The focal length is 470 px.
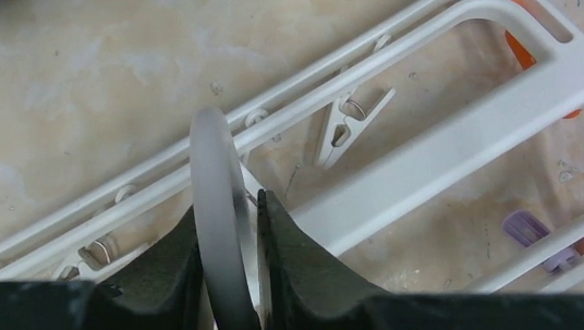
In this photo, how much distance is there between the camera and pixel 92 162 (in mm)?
225

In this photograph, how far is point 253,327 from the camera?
0.099 metres

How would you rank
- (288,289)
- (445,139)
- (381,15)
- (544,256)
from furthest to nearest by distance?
(381,15), (544,256), (445,139), (288,289)

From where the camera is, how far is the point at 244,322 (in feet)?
0.317

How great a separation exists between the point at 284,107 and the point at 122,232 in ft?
0.333

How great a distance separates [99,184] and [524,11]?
22.4cm

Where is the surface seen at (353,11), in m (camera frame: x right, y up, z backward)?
(0.032, 0.081, -0.249)

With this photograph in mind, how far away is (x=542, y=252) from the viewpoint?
230 millimetres

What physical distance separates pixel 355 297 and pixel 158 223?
17.3 cm

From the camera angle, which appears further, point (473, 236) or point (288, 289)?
point (473, 236)

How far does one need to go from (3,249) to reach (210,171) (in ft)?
0.580

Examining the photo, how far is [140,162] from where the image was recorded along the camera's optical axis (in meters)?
0.229

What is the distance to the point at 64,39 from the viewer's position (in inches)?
8.84

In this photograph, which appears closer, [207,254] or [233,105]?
[207,254]

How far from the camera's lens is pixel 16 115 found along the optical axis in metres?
0.220

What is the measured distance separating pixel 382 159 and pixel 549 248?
90 millimetres

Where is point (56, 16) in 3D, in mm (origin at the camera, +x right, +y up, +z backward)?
(-121, 76, -224)

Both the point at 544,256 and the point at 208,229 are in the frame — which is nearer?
the point at 208,229

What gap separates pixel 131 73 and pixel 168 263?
167 mm

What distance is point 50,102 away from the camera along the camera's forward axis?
223 millimetres

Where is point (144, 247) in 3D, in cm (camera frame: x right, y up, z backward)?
(-7.3, -4.1, -22.8)

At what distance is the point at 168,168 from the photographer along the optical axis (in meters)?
0.232

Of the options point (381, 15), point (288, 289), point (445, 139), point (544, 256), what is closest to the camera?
point (288, 289)
